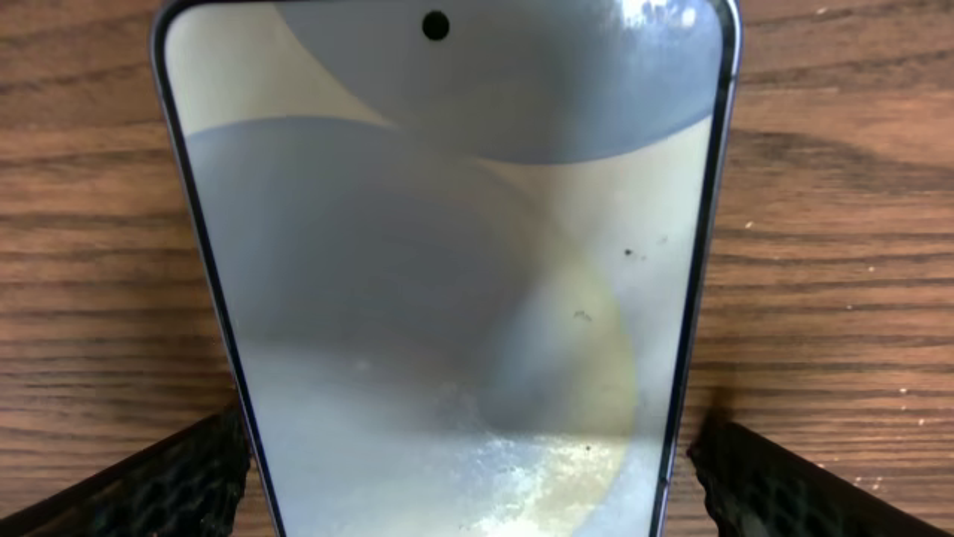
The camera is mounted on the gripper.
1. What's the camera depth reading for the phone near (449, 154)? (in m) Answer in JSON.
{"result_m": 0.073}
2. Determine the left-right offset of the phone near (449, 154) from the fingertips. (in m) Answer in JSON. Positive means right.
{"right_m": -0.003}
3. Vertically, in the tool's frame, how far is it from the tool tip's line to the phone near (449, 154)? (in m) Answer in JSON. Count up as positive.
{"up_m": 0.056}
